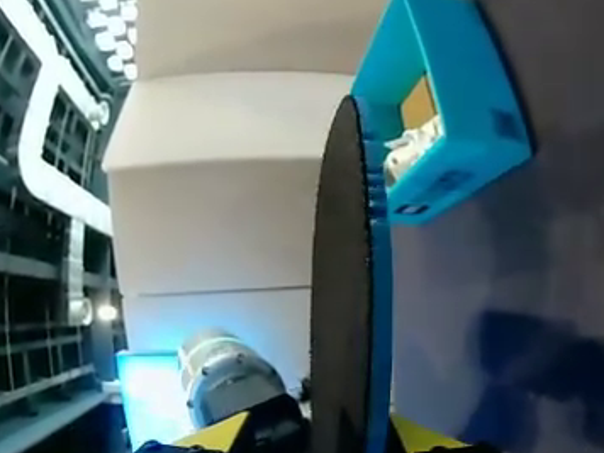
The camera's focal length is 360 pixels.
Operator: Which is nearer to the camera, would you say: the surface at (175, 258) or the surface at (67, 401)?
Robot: surface at (175, 258)
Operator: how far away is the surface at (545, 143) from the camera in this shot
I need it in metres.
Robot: 0.37
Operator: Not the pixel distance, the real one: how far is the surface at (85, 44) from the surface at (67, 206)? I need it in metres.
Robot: 3.27
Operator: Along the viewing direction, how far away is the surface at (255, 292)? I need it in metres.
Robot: 1.86
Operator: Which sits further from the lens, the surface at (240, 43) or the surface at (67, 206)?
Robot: surface at (67, 206)
